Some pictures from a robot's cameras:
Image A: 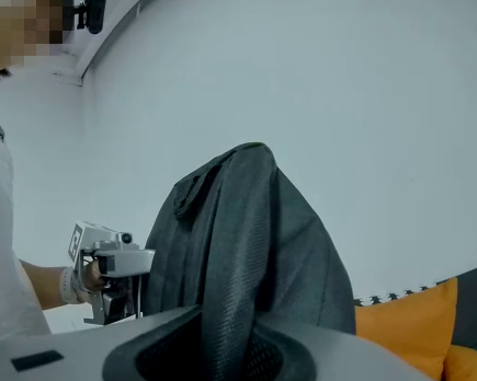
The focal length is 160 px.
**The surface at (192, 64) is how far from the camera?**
approximately 0.689 m

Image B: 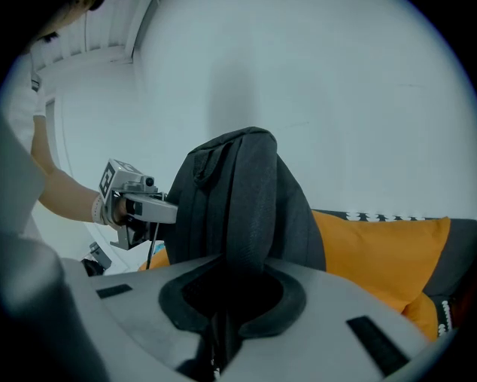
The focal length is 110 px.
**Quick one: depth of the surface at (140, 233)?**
approximately 0.168 m

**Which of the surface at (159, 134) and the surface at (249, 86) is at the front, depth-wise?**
the surface at (249, 86)

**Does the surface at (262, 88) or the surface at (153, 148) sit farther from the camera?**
the surface at (153, 148)

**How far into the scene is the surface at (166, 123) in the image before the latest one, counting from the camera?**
approximately 0.747 m

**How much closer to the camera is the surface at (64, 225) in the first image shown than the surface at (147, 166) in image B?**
0.304 m

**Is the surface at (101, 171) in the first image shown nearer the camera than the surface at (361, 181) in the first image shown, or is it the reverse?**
the surface at (361, 181) in the first image shown

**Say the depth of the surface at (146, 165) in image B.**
approximately 1.083 m

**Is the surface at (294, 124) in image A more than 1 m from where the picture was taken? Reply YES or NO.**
NO

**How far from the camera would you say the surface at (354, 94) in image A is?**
approximately 0.468 m

